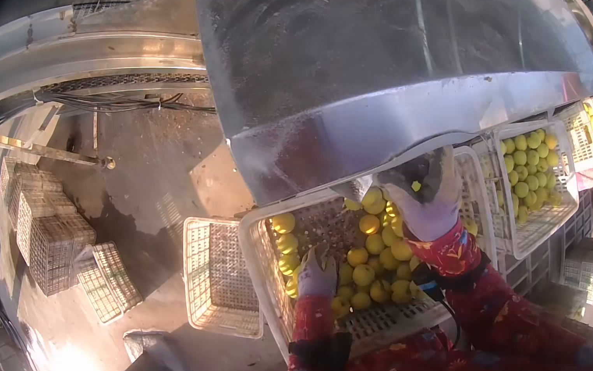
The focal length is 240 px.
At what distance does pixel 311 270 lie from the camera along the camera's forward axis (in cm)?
39.4

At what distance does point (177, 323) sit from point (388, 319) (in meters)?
1.63

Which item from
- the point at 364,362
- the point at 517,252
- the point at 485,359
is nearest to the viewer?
the point at 485,359

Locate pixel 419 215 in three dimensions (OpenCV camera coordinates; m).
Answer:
(0.129, 0.031, 0.227)

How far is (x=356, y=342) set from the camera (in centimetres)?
42.6

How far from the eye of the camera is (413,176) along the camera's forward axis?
0.26 metres

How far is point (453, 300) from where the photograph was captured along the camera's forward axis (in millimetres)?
262

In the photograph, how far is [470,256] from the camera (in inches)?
9.11

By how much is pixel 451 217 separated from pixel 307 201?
0.768 ft

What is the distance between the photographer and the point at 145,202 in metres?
1.48

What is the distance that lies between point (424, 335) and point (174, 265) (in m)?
1.55

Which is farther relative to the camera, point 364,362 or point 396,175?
point 364,362

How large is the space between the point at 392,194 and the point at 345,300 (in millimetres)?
444

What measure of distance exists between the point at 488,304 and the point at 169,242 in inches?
65.87

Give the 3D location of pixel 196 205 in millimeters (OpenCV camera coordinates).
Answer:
(-625, 120, 1397)

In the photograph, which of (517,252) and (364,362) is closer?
(364,362)

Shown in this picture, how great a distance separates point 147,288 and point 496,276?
2034 mm

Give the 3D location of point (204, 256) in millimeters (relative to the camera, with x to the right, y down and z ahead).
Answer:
(-484, 362, 1146)

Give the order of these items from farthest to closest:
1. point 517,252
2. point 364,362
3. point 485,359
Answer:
point 517,252
point 364,362
point 485,359

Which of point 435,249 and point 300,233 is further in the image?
point 300,233

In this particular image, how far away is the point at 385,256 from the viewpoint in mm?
583

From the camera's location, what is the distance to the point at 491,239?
0.40 metres

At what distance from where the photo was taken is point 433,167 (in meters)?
0.21
